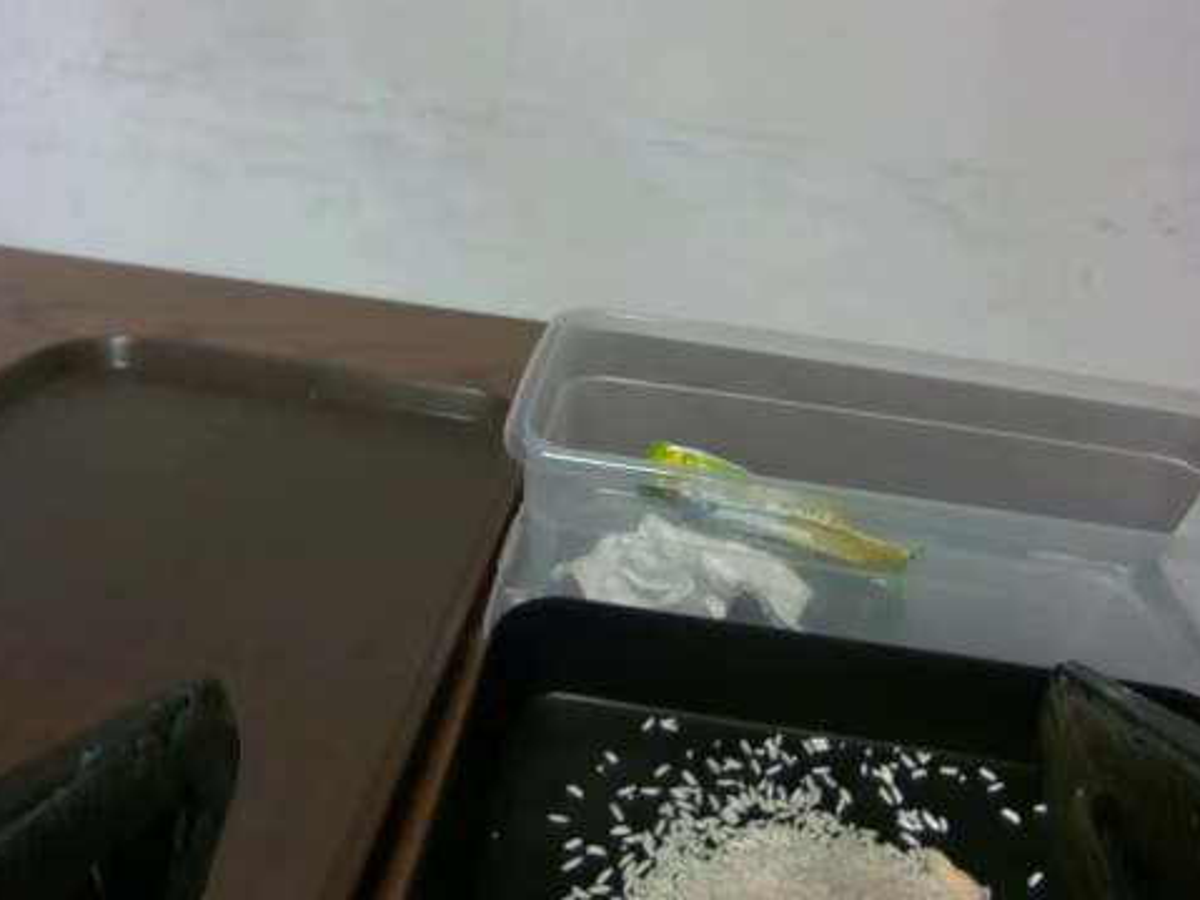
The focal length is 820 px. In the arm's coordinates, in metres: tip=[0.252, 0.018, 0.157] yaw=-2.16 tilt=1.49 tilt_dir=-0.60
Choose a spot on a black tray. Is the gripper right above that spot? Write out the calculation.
Black tray: at (594, 665)
Where the gripper would land: below the image
Error right in the image: about 0.003 m
Error up in the image: about 0.161 m
Image right, in the arm's axes = (cos(yaw), sin(yaw)) = (cos(-2.16), sin(-2.16)) = (-0.556, -0.831)
Image up, in the arm's axes = (-sin(yaw), cos(yaw)) = (0.831, -0.556)
Move = error right * image right + error up * image up = 0.003 * (-0.556, -0.831) + 0.161 * (0.831, -0.556) = (0.132, -0.092) m
Goal = tip + move = (0.252, 0.018) + (0.132, -0.092) = (0.384, -0.074) m
Distance to move = sqrt(0.132^2 + (-0.092)^2) = 0.161 m
Lined up (within 0.02 m)? 0.161 >= 0.02, so no
